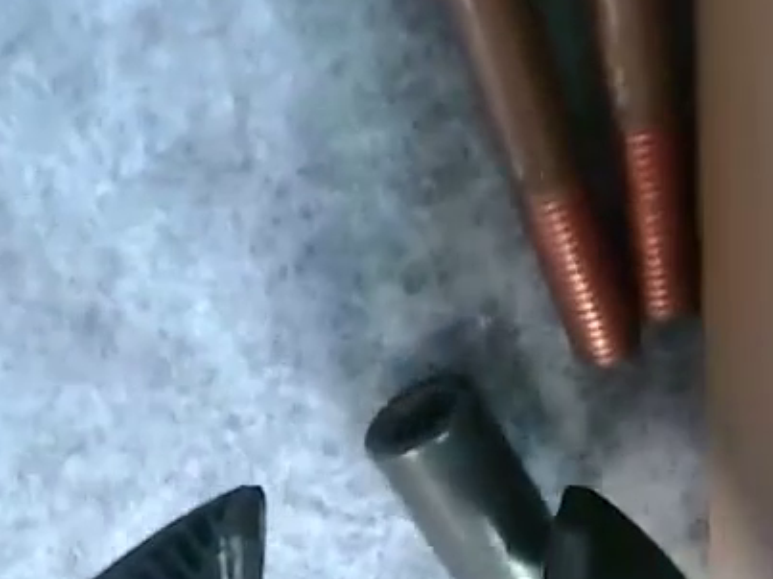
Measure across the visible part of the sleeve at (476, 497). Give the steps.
True size ≈ 1.7 cm
Opposite edges: (424, 533), (522, 467)
Size in pixels = √((522 - 424)² + (533 - 467)²) = 118 px
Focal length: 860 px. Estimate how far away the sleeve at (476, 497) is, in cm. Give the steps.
Distance = focal length × true size / size in pixels = 860 × 1.7 / 118 = 12.4 cm
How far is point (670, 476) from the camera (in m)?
0.14
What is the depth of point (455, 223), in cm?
11.9
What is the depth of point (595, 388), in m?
0.13
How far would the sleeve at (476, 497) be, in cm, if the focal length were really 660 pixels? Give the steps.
Distance = focal length × true size / size in pixels = 660 × 1.7 / 118 = 9.5 cm
